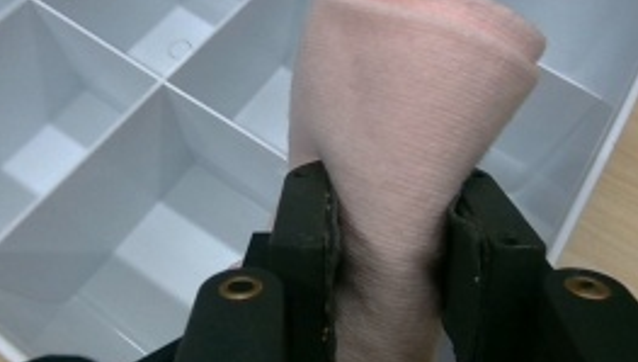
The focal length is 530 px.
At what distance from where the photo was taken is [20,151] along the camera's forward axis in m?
0.219

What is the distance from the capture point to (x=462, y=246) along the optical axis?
82mm

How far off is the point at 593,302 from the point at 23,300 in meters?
0.165

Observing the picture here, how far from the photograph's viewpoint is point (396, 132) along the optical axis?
8.4cm

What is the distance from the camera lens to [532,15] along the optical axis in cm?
24.1

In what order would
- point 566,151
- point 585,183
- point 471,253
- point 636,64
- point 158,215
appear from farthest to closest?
point 158,215 → point 566,151 → point 636,64 → point 585,183 → point 471,253

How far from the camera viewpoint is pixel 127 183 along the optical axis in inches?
7.30

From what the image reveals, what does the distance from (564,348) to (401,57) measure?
1.83 inches

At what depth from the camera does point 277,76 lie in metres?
0.238

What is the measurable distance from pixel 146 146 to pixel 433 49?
128mm

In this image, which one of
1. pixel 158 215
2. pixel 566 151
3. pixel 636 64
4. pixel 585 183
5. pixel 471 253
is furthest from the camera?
pixel 158 215

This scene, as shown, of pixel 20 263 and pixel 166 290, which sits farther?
pixel 166 290

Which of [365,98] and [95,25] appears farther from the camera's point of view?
[95,25]

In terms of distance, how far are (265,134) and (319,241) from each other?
0.157 meters

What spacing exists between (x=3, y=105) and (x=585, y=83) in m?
0.238

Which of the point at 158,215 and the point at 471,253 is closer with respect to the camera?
the point at 471,253

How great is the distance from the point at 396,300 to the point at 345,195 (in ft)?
0.065

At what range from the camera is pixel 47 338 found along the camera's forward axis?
0.147m

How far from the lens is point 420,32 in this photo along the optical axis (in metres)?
0.079

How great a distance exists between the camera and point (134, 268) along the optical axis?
200 millimetres

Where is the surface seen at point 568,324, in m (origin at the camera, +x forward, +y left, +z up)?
(0.060, -0.029, -0.017)

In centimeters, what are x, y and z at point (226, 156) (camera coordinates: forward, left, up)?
(18.6, 3.2, 0.9)

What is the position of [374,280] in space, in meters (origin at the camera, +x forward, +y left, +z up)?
(0.090, -0.010, -0.017)
